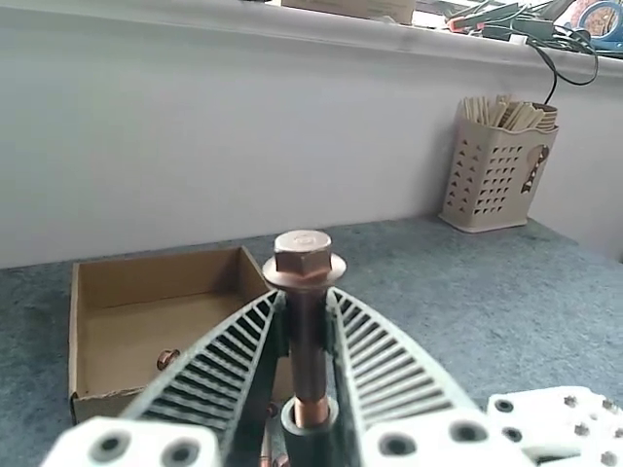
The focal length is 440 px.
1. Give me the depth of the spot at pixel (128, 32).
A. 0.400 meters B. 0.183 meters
A. 0.400 meters
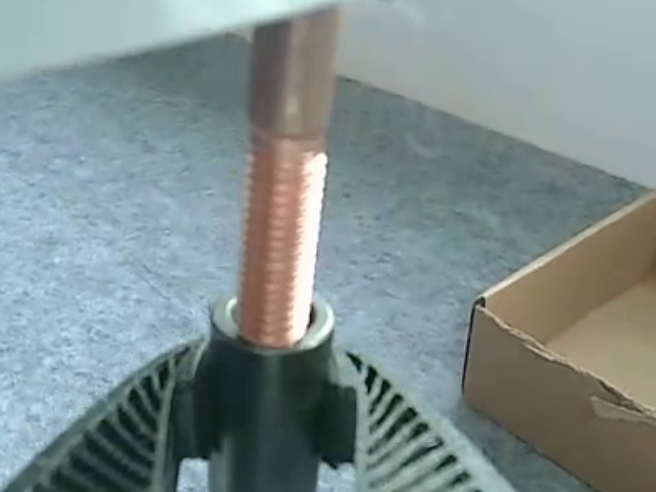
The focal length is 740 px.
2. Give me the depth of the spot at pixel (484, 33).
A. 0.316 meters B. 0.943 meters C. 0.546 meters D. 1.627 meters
C. 0.546 meters
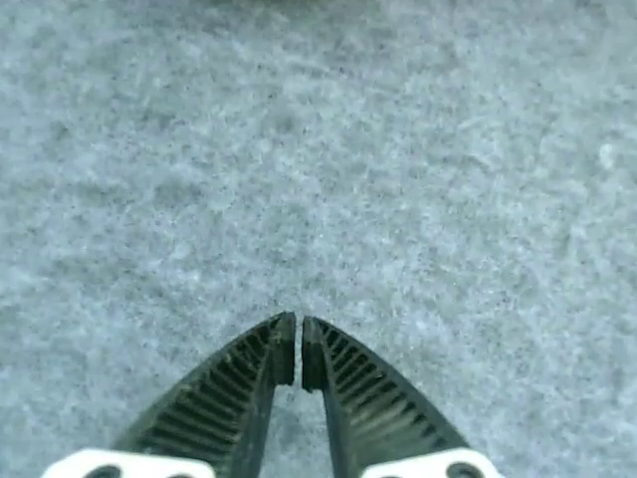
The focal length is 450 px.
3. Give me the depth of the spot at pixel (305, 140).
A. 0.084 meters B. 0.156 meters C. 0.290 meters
B. 0.156 meters
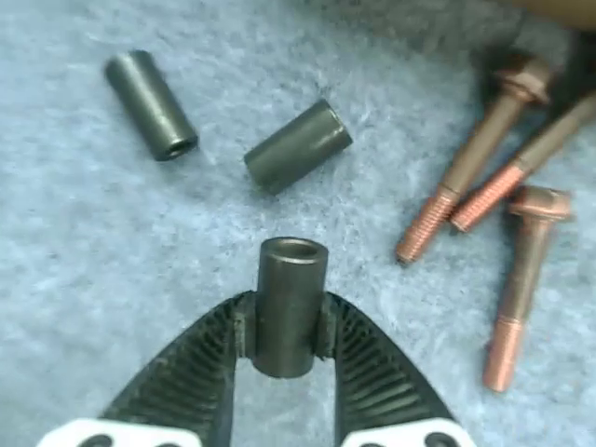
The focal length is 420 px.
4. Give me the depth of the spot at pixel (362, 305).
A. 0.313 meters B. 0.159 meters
B. 0.159 meters
